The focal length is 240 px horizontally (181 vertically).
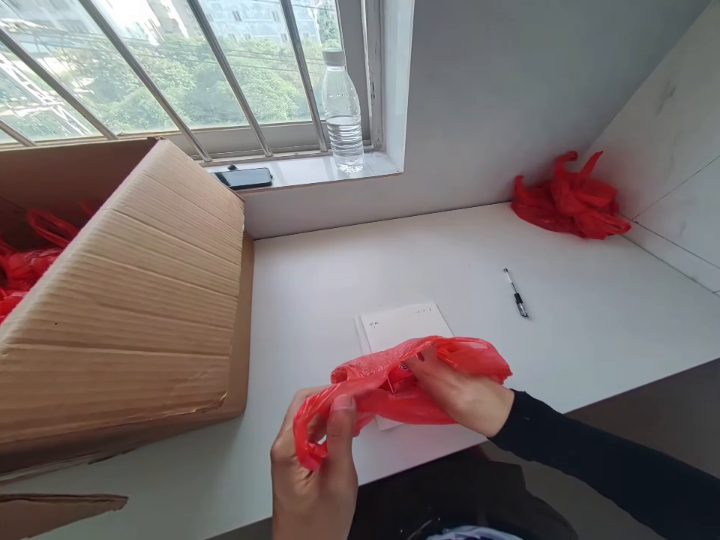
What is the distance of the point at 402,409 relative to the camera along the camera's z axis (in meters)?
0.254

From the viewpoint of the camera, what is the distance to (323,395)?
6.89 inches

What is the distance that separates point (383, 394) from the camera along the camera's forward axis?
26.8 cm

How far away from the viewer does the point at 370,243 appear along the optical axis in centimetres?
58.5

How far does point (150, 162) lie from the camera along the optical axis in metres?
0.330

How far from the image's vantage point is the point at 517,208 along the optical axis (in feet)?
2.040

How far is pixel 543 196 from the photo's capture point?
589 millimetres

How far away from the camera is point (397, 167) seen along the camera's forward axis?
21.20 inches

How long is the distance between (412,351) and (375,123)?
2.045ft

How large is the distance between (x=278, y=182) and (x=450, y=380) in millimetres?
677

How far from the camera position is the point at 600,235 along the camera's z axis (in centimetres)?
50.5

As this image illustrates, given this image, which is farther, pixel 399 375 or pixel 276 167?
pixel 276 167

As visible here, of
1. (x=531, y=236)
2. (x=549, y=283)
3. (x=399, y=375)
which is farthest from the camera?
(x=531, y=236)

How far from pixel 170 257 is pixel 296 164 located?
46.2 centimetres

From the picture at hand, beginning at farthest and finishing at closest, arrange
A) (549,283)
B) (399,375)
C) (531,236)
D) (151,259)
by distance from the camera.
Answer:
1. (531,236)
2. (549,283)
3. (399,375)
4. (151,259)

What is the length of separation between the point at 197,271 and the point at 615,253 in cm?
81.4

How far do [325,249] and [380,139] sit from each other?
370mm

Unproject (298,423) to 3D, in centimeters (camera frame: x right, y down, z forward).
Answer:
(-3.9, 13.1, 16.0)

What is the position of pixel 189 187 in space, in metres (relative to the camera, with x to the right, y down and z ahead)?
(-0.236, -0.153, 0.368)

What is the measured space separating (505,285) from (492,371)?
0.949 ft

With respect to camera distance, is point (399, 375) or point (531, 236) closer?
point (399, 375)

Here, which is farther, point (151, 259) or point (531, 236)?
point (531, 236)

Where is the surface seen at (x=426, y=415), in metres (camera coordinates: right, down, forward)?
(0.073, 0.210, 0.251)
